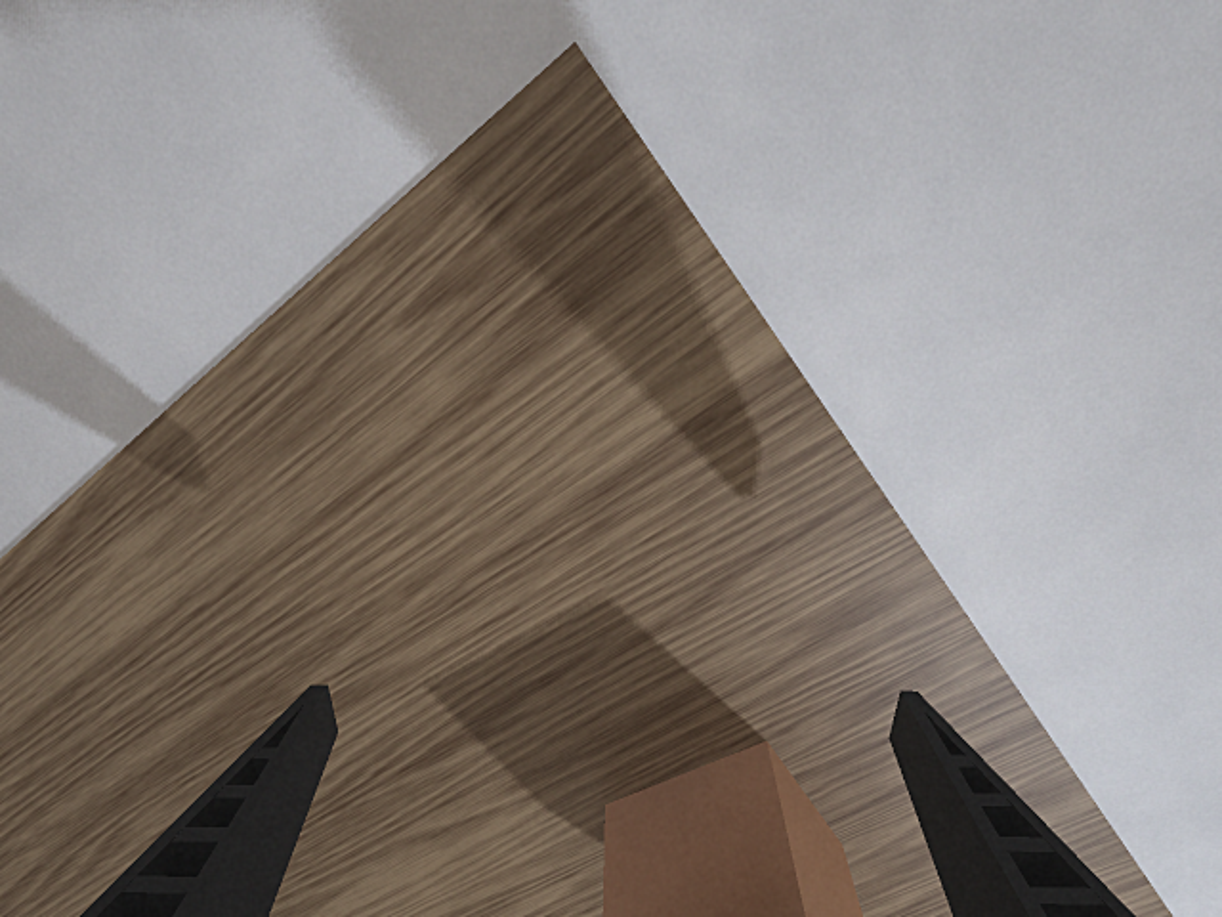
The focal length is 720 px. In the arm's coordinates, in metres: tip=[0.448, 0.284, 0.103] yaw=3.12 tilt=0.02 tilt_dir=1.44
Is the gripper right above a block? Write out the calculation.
Block: at (724, 847)
Spot straight below the gripper: (614, 597)
Offset right in the image ~ 0.024 m
Offset up in the image ~ -0.049 m
Image right, in the arm's axes = (cos(yaw), sin(yaw)) = (cos(3.12), sin(3.12)) = (-1.000, 0.022)
Image up, in the arm's axes = (-sin(yaw), cos(yaw)) = (-0.022, -1.000)
Move = offset right * image right + offset up * image up = 0.024 * (-1.000, 0.022) + (-0.049) * (-0.022, -1.000) = (-0.023, 0.050) m
New position = tip + move = (0.448, 0.284) + (-0.023, 0.050) = (0.425, 0.334) m
Distance to move = sqrt((-0.023)**2 + 0.050**2) = 0.055 m
Lined up (within 0.02 m)? 0.055 >= 0.02, so no
